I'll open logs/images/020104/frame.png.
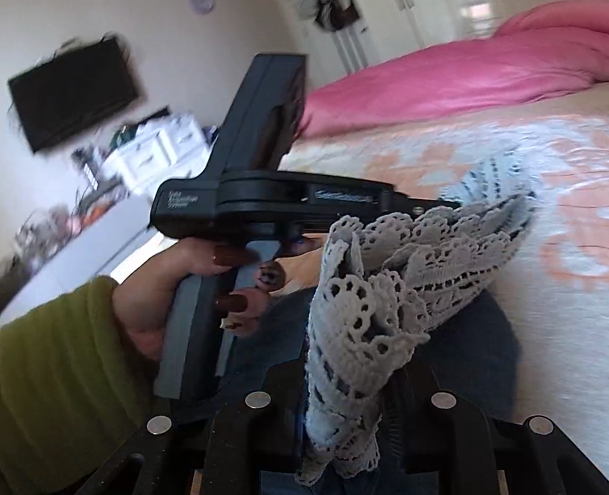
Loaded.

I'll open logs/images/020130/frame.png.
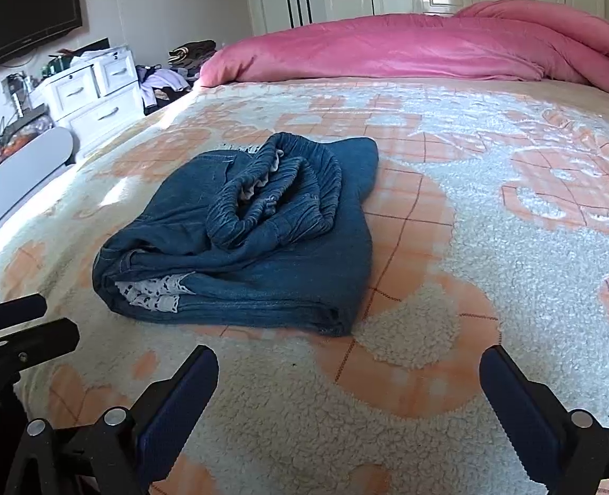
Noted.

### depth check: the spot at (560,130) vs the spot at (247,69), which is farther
the spot at (247,69)

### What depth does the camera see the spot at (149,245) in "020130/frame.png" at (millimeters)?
185 mm

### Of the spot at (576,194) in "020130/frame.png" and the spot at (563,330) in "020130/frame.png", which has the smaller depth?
the spot at (563,330) in "020130/frame.png"

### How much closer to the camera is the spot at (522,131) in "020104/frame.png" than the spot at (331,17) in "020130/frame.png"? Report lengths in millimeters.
1751 mm

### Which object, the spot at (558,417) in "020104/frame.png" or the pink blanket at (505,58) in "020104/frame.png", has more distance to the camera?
the pink blanket at (505,58) in "020104/frame.png"

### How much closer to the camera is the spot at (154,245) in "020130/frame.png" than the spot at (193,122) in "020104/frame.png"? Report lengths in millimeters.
1547 mm

